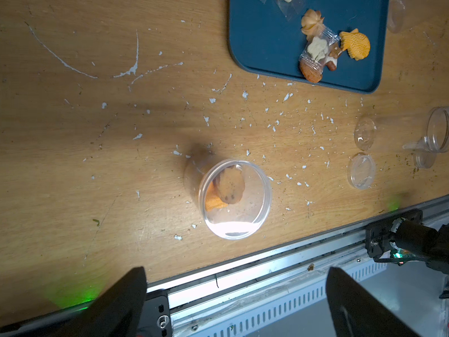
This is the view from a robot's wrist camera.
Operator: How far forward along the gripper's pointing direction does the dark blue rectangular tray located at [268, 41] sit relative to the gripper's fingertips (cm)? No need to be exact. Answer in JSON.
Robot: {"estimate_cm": 27}
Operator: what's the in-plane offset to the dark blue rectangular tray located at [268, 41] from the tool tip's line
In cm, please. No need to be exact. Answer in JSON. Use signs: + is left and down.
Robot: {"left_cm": -5, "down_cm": -12}
